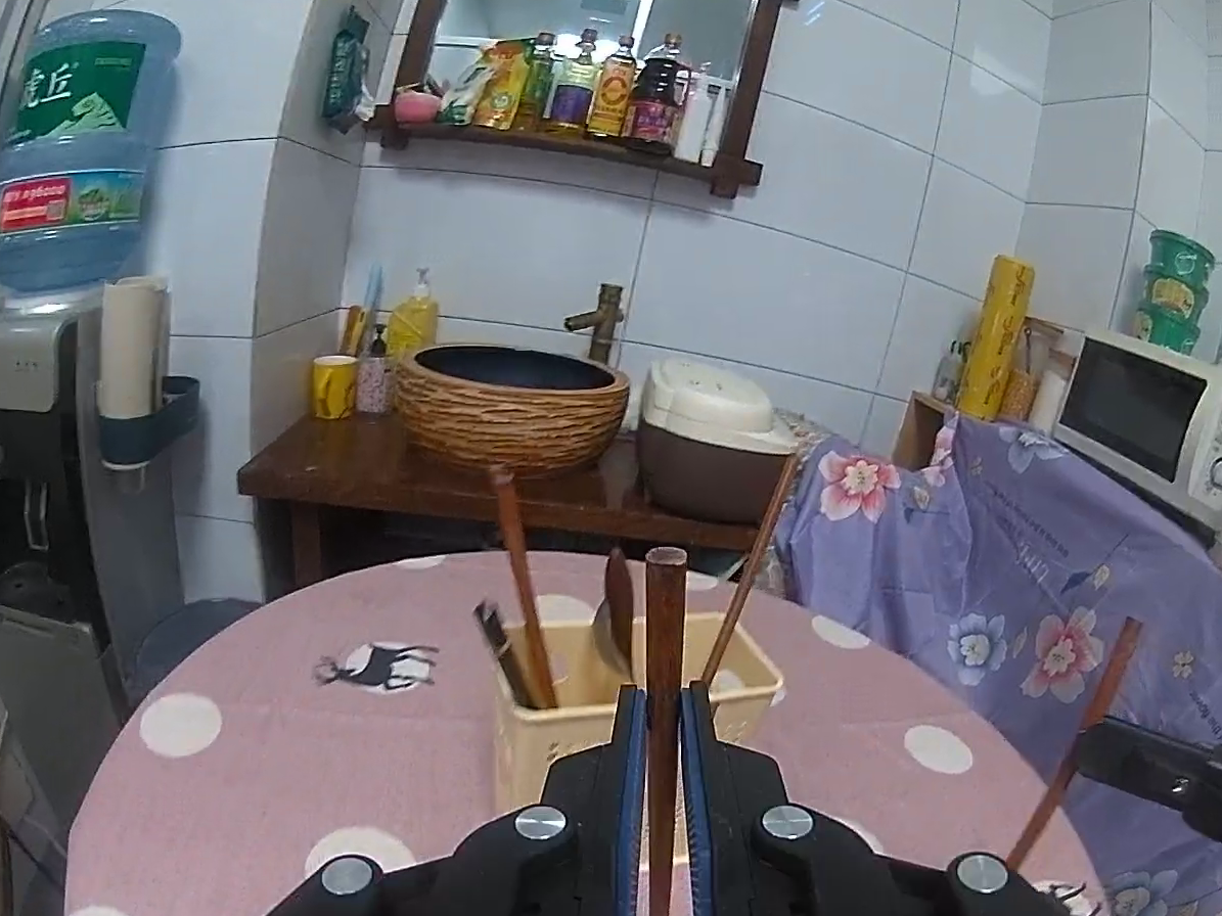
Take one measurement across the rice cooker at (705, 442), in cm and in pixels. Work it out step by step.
Actual span ≈ 21.2 cm
Edges: (639, 426), (785, 462)
Apparent span = sqrt((785 - 639)^2 + (462 - 426)^2) = 150 px
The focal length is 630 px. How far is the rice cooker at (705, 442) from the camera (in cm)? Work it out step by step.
Distance = focal length * actual span / apparent span = 630 * 21.2 / 150 = 89.0 cm
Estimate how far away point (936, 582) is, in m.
1.021
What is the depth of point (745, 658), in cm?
34.6
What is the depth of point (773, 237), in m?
1.186
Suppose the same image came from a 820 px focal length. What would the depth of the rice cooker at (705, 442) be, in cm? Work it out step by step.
Distance = focal length * actual span / apparent span = 820 * 21.2 / 150 = 115.9 cm
